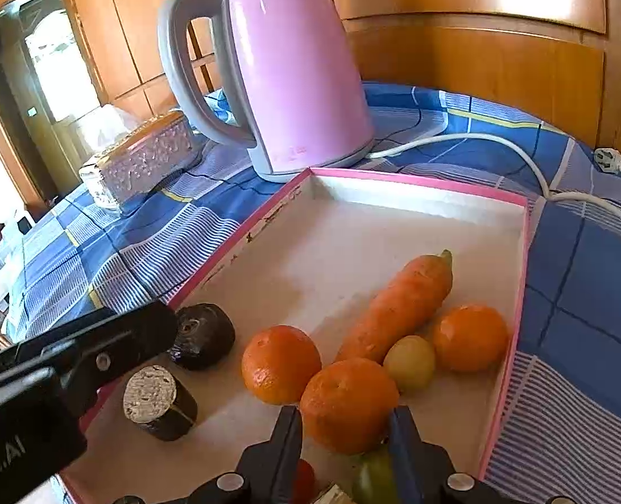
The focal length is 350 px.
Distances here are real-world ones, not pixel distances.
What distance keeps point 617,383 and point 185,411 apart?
0.237 metres

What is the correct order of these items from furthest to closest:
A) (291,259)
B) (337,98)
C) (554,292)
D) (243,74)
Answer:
(337,98) → (243,74) → (291,259) → (554,292)

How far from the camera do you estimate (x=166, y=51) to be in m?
0.257

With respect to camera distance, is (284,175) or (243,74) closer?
(243,74)

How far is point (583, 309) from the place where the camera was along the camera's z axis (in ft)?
0.550

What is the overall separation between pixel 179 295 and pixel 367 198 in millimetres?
165

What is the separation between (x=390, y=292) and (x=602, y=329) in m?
0.138

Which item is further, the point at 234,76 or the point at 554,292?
the point at 234,76

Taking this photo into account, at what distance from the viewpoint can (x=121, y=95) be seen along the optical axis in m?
1.058

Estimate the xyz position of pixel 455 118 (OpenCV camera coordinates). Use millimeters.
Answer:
(176, -179, 398)

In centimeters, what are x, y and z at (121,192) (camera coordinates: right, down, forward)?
(-26.9, -9.6, 44.6)

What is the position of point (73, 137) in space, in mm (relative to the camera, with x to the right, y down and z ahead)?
(-2664, -1433, 3158)

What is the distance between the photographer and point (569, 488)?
0.314ft

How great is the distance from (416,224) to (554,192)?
148 millimetres

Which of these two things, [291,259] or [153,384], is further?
[291,259]

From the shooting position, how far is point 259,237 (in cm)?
26.4

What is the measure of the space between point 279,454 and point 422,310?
4.39 inches

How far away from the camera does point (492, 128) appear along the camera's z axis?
0.367 metres

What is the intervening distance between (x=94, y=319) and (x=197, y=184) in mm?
343

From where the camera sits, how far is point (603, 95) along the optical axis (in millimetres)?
263

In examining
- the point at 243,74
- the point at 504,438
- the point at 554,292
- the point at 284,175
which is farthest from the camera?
the point at 284,175

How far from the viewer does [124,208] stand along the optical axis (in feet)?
1.499

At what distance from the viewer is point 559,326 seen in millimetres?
164
